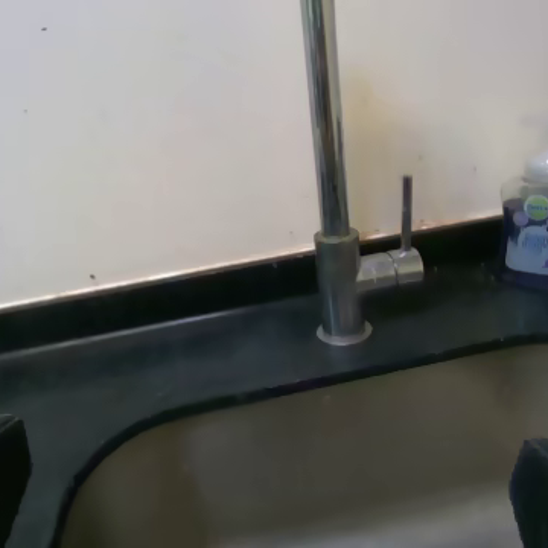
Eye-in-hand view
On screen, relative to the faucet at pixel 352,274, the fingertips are lower.
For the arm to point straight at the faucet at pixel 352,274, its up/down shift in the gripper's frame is 12.2 centimetres down.
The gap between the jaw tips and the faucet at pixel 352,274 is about 33.7 centimetres.
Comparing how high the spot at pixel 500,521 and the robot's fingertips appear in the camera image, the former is lower.
